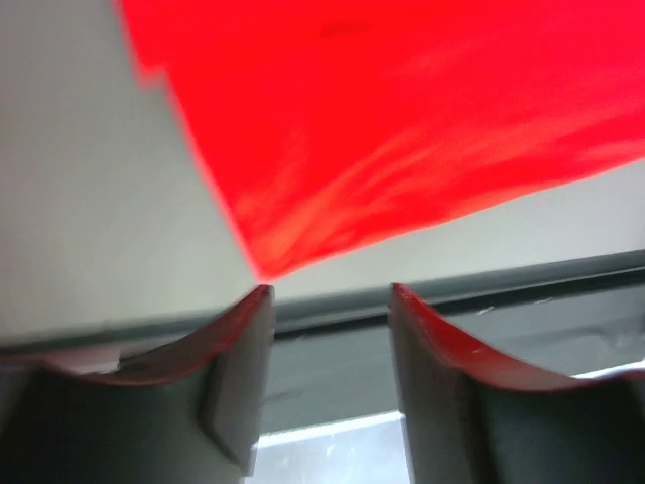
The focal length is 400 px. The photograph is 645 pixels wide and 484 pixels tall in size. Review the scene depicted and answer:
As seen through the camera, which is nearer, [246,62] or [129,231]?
[246,62]

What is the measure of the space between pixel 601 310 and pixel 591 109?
20.4 centimetres

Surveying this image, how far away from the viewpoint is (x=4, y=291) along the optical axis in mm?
224

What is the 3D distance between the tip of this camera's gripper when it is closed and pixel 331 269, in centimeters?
11.3

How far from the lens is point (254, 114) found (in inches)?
7.55

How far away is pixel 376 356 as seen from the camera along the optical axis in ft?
1.048

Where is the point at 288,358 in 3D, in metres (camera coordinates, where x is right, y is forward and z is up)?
(-0.030, 0.301, -0.088)

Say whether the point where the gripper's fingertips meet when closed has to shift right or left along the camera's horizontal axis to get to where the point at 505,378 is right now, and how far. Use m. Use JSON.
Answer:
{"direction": "right", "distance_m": 0.028}

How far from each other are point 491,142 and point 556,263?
0.451ft

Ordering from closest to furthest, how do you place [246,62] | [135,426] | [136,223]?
1. [135,426]
2. [246,62]
3. [136,223]

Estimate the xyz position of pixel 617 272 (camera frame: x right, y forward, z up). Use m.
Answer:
(0.246, 0.331, -0.026)

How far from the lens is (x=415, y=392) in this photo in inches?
3.96

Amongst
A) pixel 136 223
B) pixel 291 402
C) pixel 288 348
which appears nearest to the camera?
pixel 136 223

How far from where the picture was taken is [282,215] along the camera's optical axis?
0.227 m

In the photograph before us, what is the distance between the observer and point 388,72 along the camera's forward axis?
0.191 m

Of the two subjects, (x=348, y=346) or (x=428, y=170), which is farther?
(x=348, y=346)

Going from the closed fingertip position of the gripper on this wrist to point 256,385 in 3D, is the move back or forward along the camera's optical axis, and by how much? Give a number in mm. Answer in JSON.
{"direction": "back", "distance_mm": 34}

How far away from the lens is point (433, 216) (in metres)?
0.250

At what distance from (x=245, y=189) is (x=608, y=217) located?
0.262 metres

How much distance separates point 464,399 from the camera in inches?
2.47

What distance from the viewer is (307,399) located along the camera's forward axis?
33.4 cm

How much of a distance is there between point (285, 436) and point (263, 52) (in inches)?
12.62

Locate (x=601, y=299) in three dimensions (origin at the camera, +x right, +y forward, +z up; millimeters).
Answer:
(239, 340, -50)

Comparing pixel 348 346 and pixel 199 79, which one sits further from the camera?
pixel 348 346

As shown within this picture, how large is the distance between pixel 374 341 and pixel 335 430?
0.404 ft

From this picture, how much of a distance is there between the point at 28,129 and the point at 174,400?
18.4 cm

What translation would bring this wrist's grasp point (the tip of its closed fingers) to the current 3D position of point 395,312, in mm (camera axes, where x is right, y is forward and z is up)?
(22, -18, -4)
